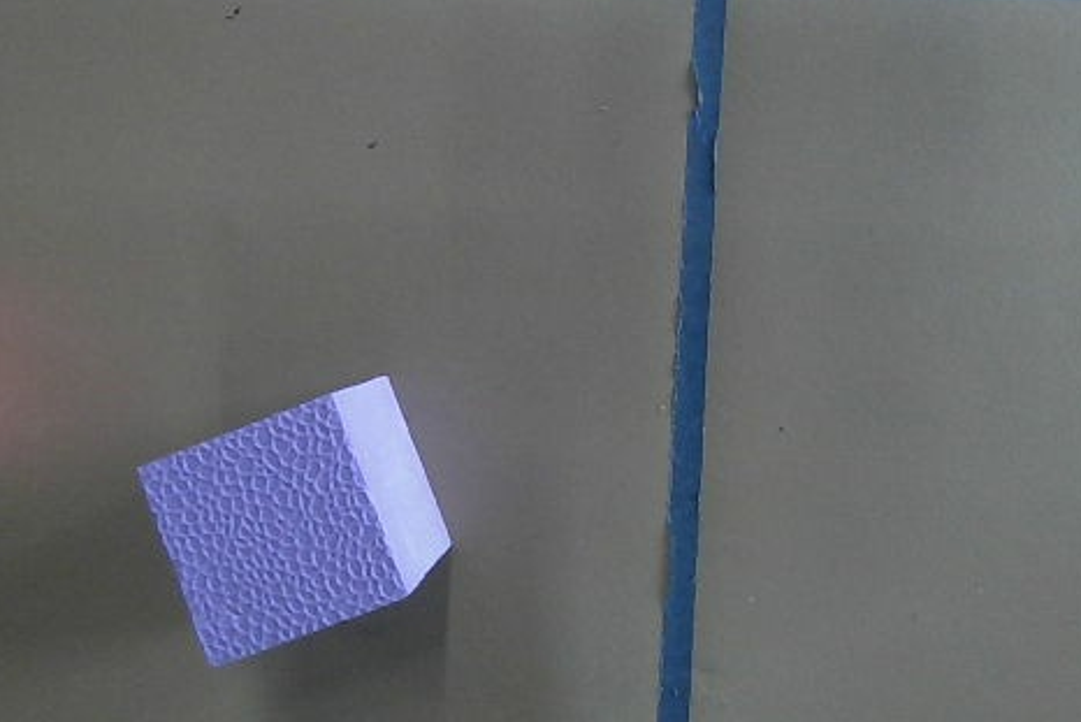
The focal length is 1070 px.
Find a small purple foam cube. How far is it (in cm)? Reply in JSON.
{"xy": [300, 518], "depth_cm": 30.3}
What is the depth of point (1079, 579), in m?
0.34
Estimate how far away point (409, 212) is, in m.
0.36
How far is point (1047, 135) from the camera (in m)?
0.34
